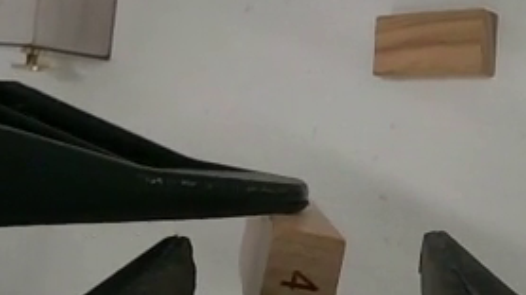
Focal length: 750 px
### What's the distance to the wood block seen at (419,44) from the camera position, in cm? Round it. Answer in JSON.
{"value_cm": 35}

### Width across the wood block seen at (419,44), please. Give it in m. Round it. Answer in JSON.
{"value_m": 0.03}

